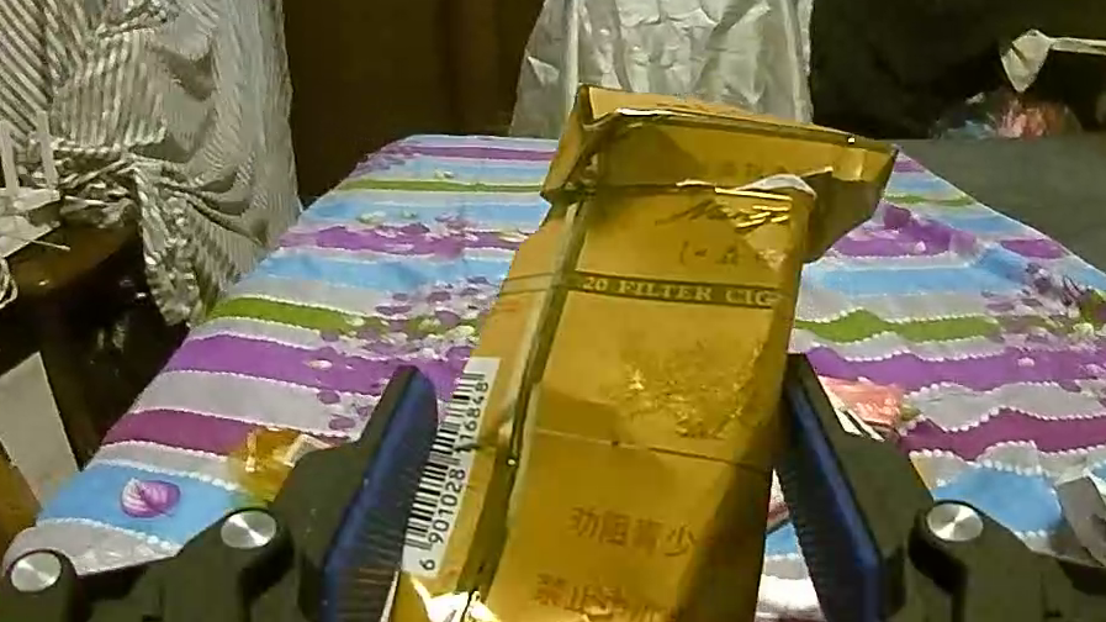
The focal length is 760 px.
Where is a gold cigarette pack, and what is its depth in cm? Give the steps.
Position in the image: (634, 432)
Opposite edges: (468, 373), (773, 466)
Size in the image = √((773 − 468)² + (466 − 373)²) = 319 px
Real size ≈ 4.4 cm
Depth = focal length × real size / size in the image = 760 × 4.4 / 319 = 10.5 cm
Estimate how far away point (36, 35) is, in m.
1.11
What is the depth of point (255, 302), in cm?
65.3
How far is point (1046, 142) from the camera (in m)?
1.40
